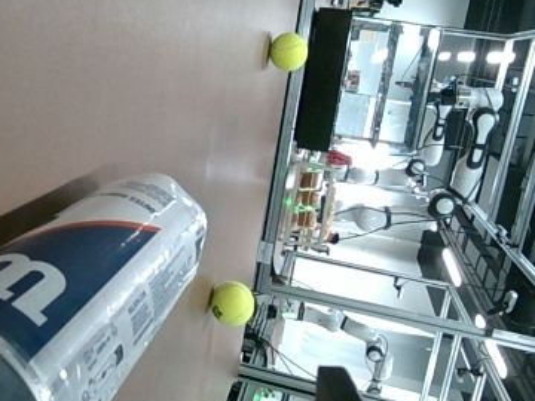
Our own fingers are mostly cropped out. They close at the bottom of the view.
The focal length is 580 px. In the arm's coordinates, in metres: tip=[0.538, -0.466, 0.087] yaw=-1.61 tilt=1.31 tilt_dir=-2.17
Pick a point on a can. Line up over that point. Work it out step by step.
Can: pixel (54, 318)
Where the gripper would land: (58, 374)
Gap right in the picture ≈ 0.016 m
Gap up in the picture ≈ 0.006 m
Picture right, in the arm's axes = (cos(yaw), sin(yaw)) = (cos(-1.61), sin(-1.61)) = (-0.039, -0.999)
Picture up, in the arm's axes = (-sin(yaw), cos(yaw)) = (0.999, -0.039)
Move = gap right * picture right + gap up * picture up = 0.016 * (-0.039, -0.999) + 0.006 * (0.999, -0.039) = (0.005, -0.016) m
New position = tip + move = (0.538, -0.466) + (0.005, -0.016) = (0.543, -0.482) m
Distance to move = sqrt(0.005^2 + (-0.016)^2) = 0.017 m
Lined up before moving (within 0.02 m)? 0.017 < 0.02, so yes
